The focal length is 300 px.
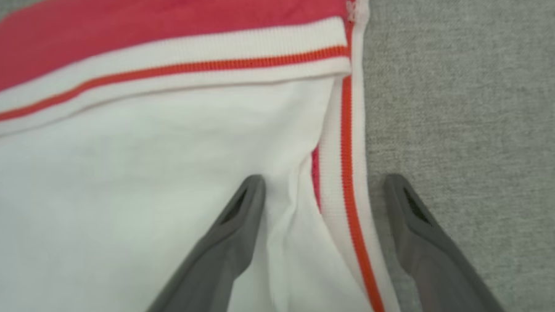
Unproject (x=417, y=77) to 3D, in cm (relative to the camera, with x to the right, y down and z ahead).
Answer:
(4.8, -2.7, 10.1)

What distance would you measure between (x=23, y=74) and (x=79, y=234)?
0.057 meters

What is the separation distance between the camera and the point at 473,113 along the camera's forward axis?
9.6cm

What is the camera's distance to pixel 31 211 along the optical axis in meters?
0.109

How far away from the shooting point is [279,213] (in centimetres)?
9.6

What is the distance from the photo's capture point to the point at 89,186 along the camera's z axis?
0.106 meters

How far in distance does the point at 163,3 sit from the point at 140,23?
0.011m

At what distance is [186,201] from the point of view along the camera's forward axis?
10.3cm

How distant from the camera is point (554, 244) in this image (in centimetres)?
8.7

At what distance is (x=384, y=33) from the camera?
105mm

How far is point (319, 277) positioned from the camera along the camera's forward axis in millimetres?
91

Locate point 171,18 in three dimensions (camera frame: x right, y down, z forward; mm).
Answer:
(-35, -46, 106)

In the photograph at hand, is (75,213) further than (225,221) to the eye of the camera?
Yes

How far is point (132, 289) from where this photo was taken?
102 mm

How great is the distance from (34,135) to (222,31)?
0.071m

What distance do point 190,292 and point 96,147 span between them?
64mm

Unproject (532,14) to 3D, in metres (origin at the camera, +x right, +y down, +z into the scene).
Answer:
(0.092, -0.052, 0.099)

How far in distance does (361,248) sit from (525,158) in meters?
0.063

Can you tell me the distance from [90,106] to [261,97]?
5.6cm

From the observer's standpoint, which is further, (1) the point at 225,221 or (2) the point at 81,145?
(2) the point at 81,145
